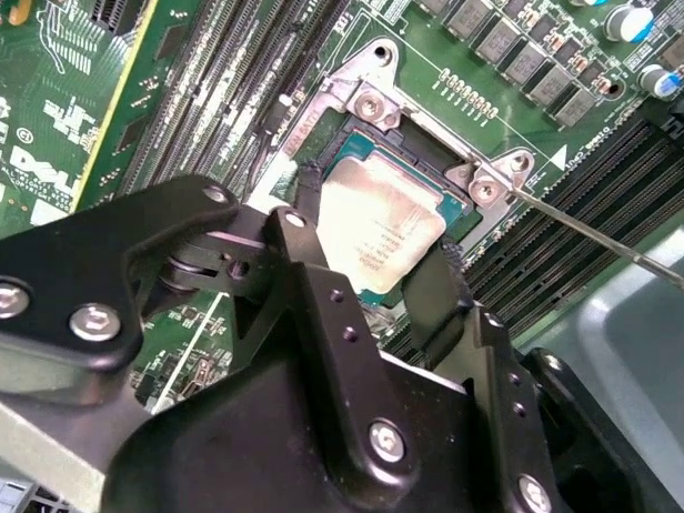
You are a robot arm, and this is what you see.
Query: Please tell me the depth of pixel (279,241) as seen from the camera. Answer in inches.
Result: ~4.0 in.
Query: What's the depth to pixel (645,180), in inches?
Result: ~5.6 in.
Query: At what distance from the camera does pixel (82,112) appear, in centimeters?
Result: ~14.0 cm.
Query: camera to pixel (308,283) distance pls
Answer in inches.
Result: ~3.3 in.
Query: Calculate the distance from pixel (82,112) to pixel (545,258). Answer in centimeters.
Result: ~16.6 cm.
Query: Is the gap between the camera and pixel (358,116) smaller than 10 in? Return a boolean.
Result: True
